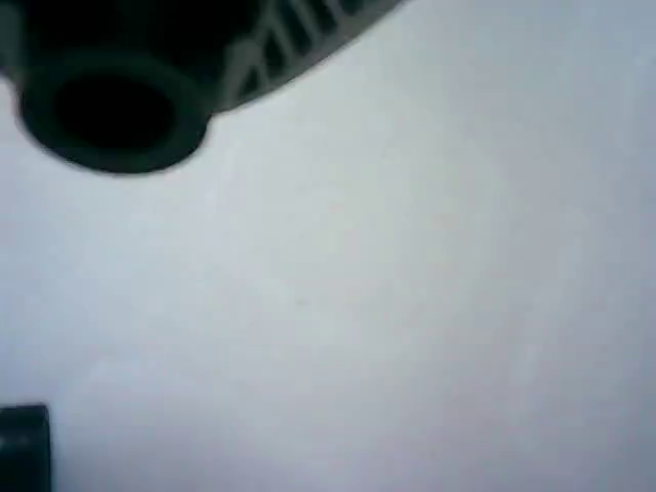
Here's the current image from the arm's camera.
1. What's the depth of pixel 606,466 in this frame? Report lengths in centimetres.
About 25.1 cm.
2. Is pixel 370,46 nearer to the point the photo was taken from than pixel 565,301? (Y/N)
Y.
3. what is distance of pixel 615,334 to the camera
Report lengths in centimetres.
About 22.1 cm.
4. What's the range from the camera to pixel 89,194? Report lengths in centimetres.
About 20.1 cm.
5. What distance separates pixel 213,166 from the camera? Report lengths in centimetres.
About 19.5 cm.
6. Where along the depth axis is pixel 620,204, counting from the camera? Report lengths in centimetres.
About 19.7 cm.
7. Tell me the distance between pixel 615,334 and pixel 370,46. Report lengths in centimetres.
About 17.4 cm.
